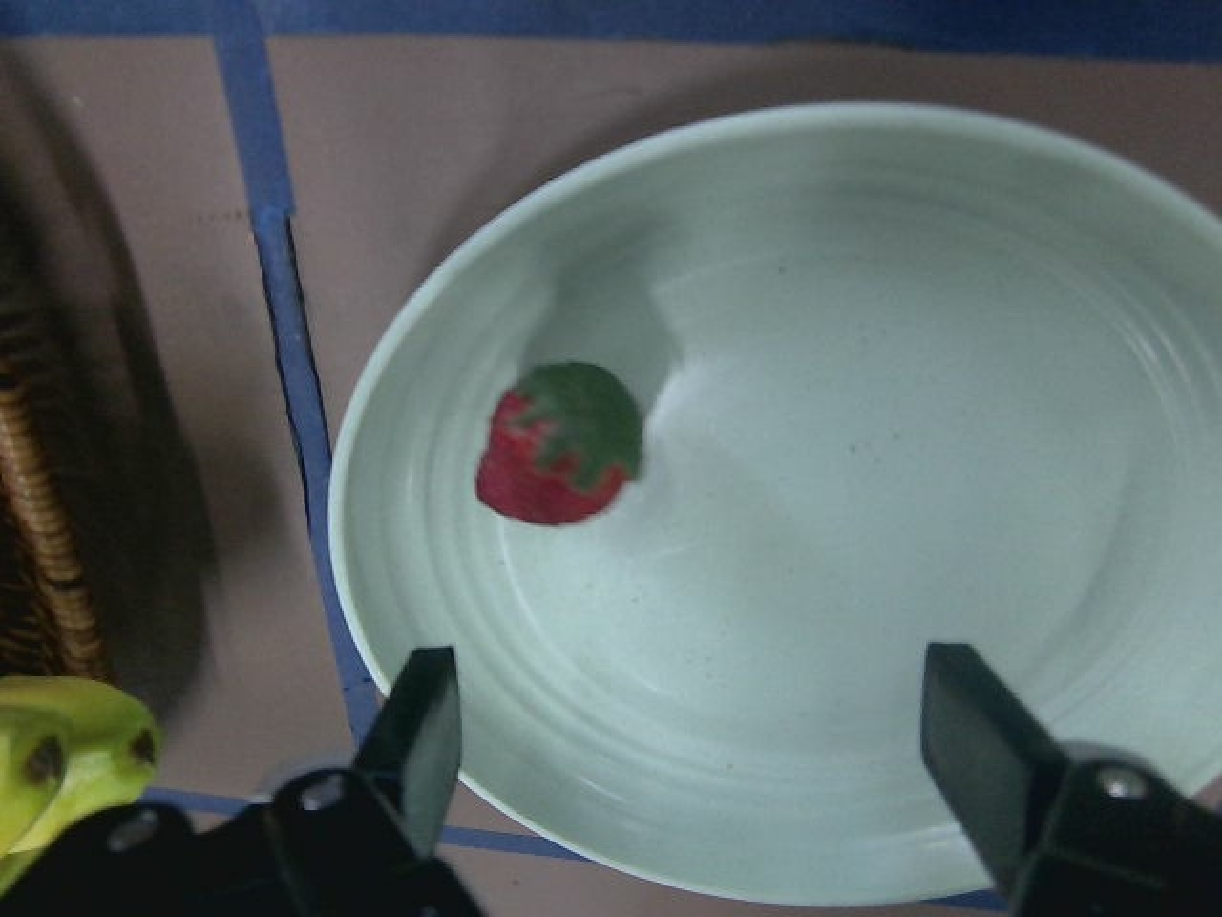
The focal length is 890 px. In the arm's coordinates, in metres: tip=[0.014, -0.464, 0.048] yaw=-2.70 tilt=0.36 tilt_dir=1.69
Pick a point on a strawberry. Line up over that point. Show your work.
Strawberry: at (562, 449)
Spot straight below the gripper: (705, 529)
Error right in the picture: about -0.027 m
Error up in the picture: about 0.029 m
Picture right, in the arm's axes = (cos(yaw), sin(yaw)) = (cos(-2.70), sin(-2.70)) = (-0.904, -0.427)
Picture up, in the arm's axes = (-sin(yaw), cos(yaw)) = (0.427, -0.904)
Move = error right * picture right + error up * picture up = -0.027 * (-0.904, -0.427) + 0.029 * (0.427, -0.904) = (0.037, -0.015) m
New position = tip + move = (0.014, -0.464) + (0.037, -0.015) = (0.051, -0.479) m
Length of the move = sqrt(0.037^2 + (-0.015)^2) = 0.040 m
Lined up already (within 0.02 m)? 0.040 >= 0.02, so no
